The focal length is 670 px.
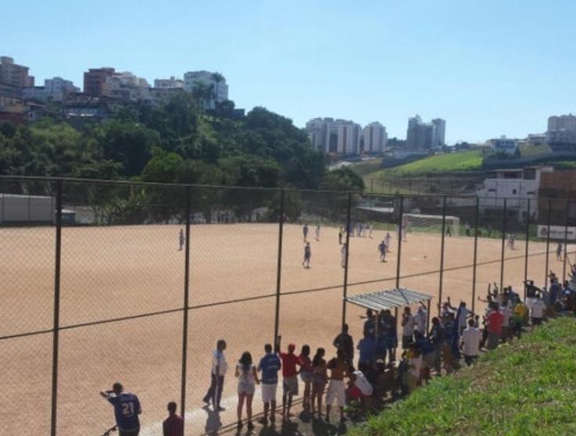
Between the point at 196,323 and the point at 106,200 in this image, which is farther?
the point at 106,200

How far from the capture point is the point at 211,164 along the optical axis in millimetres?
80264

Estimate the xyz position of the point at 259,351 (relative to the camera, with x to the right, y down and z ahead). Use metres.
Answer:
(-0.68, 3.23, 16.18)

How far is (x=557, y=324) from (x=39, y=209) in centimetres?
2505

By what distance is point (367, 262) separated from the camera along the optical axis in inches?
1485

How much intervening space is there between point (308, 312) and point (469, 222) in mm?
48927

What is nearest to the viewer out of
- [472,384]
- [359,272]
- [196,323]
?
[472,384]

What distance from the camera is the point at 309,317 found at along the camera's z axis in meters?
20.8

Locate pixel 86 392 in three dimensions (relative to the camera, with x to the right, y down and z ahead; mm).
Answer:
(-3732, 3240, 12512)

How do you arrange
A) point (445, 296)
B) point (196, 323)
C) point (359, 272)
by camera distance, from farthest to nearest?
point (359, 272)
point (445, 296)
point (196, 323)

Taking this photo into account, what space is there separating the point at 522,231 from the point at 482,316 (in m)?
42.5

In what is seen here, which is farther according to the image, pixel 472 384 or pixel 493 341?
pixel 493 341

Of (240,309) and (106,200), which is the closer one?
(240,309)

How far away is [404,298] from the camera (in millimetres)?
15537

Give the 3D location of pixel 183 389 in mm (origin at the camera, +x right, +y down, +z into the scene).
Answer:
(-1633, 2683, 10490)

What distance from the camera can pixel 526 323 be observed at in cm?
1892

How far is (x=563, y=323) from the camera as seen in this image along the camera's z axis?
50.2 ft

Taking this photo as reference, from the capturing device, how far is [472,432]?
8.00 meters

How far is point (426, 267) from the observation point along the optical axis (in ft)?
118

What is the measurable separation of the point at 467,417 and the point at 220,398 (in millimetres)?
5161

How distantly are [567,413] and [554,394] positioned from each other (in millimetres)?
996

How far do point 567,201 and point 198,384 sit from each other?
69.2ft

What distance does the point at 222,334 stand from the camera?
58.5ft
